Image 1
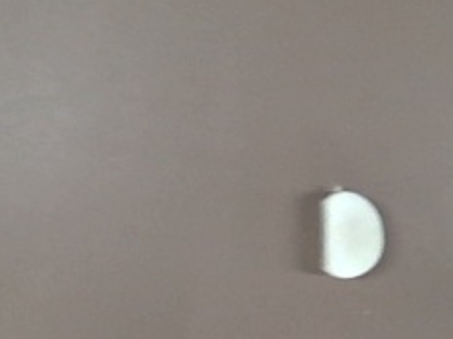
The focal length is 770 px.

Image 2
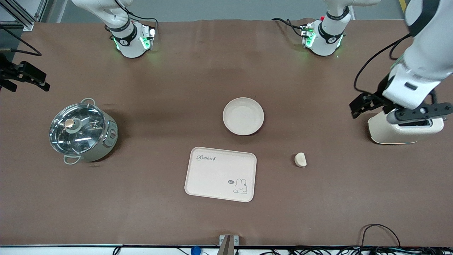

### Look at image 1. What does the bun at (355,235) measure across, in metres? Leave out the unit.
0.049

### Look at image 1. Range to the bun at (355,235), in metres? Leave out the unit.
0.560

